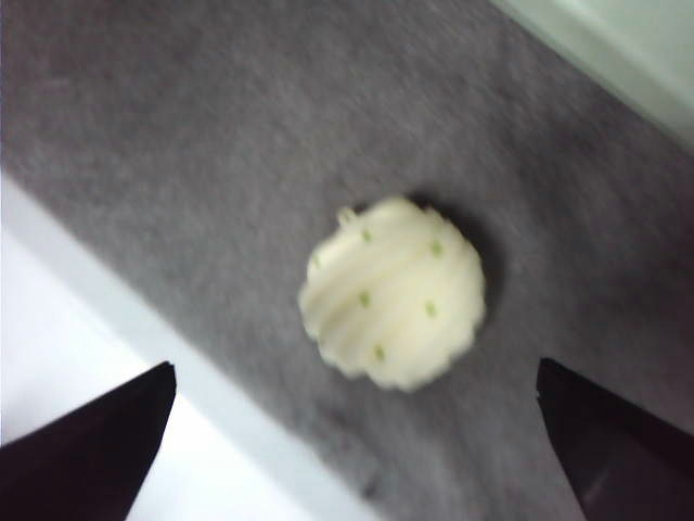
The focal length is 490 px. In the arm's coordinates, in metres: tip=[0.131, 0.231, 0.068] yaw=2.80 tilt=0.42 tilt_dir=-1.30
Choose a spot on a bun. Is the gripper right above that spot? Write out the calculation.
Bun: at (393, 291)
Where the gripper would land: (377, 356)
Gap right in the picture ≈ 0.005 m
Gap up in the picture ≈ 0.020 m
Picture right, in the arm's axes = (cos(yaw), sin(yaw)) = (cos(2.80), sin(2.80)) = (-0.942, 0.335)
Picture up, in the arm's axes = (-sin(yaw), cos(yaw)) = (-0.335, -0.942)
Move = gap right × picture right + gap up × picture up = 0.005 × (-0.942, 0.335) + 0.020 × (-0.335, -0.942) = (-0.011, -0.017) m
Goal = tip + move = (0.131, 0.231) + (-0.011, -0.017) = (0.120, 0.214) m
Distance to move = √((-0.011)² + (-0.017)²) = 0.02025 m
Lined up (within 0.02 m)? 0.02025 ≥ 0.02, so no
